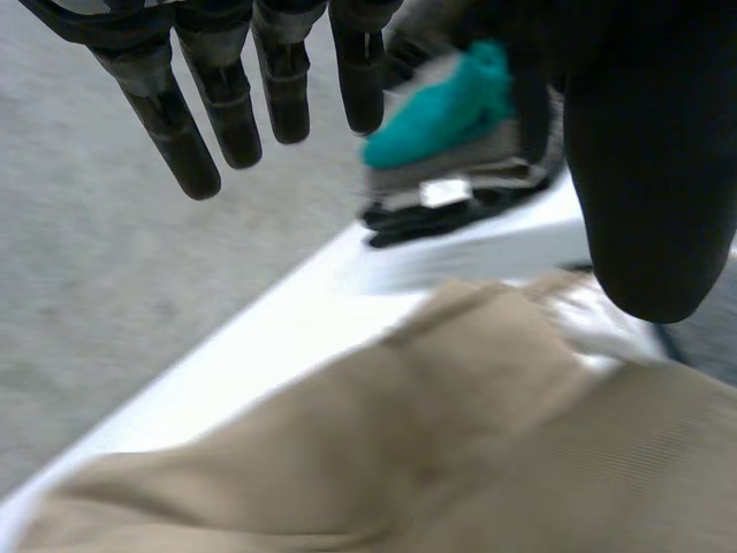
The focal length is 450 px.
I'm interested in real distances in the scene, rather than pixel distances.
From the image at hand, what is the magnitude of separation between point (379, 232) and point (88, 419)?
1.447 ft

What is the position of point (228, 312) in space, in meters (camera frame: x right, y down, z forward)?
(-0.223, 0.051, 0.714)

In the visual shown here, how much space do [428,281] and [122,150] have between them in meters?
0.498

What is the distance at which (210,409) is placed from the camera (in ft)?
1.349

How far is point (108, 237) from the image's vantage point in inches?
24.12

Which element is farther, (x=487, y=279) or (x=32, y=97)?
(x=32, y=97)

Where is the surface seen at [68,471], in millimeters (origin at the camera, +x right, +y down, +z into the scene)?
(-319, 203, 474)

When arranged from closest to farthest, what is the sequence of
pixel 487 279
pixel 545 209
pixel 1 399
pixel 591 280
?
pixel 591 280, pixel 487 279, pixel 545 209, pixel 1 399

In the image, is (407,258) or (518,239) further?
(407,258)

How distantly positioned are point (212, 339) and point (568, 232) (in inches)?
20.24

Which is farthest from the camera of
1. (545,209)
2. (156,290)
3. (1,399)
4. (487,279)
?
(156,290)

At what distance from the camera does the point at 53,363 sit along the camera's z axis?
55.4 cm

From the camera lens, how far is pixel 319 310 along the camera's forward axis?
0.505 m

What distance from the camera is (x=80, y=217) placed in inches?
23.33

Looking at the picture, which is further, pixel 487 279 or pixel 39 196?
pixel 39 196

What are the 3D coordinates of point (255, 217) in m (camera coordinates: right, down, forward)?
(-0.194, -0.107, 0.767)

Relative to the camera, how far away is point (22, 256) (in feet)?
1.792

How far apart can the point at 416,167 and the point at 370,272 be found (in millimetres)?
130

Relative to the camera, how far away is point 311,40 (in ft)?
2.958

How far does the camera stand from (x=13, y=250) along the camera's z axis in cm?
54.1

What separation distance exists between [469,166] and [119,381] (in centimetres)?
52.3

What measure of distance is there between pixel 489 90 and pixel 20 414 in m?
0.627

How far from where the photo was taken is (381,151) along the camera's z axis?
51.0 cm
